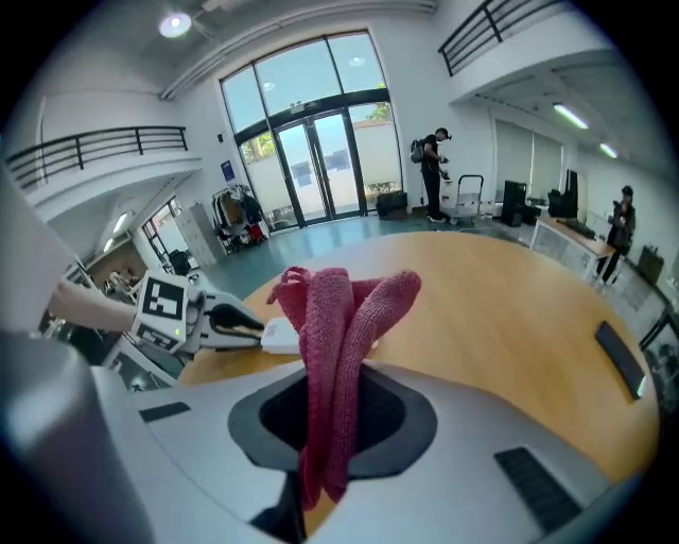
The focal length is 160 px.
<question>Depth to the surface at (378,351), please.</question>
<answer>0.21 metres.</answer>
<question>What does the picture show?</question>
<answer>A gripper holds a dark pink cloth above a round wooden table in a large, bright room.</answer>
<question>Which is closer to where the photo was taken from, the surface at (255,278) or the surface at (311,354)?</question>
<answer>The surface at (311,354).</answer>
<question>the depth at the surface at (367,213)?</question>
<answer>3.17 metres.</answer>
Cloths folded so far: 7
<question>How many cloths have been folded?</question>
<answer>7 cloths</answer>
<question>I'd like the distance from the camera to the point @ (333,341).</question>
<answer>0.08 metres.</answer>
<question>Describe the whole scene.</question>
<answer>In the foreground, a gripper holds a dark pink cloth over a wooden table, with another gripper bearing a black-and-white marker at the left. Behind the table are tall glass doors, clothes hanging on a rack and railings along upper levels. Two people stand in the background towards the right.</answer>
